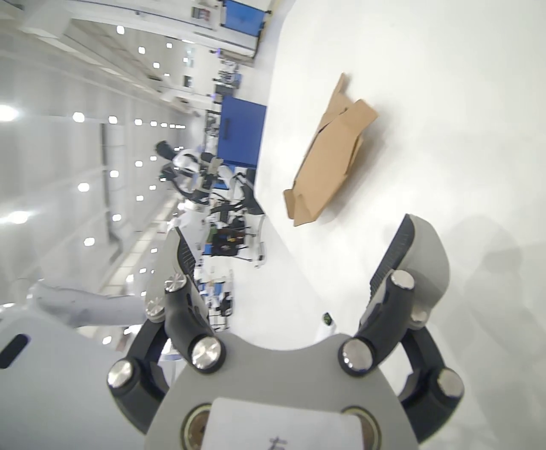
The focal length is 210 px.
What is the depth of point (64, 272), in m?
4.033
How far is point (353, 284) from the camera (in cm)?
22.2
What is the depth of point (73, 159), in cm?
405.7
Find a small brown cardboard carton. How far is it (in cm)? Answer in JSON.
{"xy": [336, 142], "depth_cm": 21.8}
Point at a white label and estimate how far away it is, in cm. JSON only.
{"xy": [236, 425], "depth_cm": 4.5}
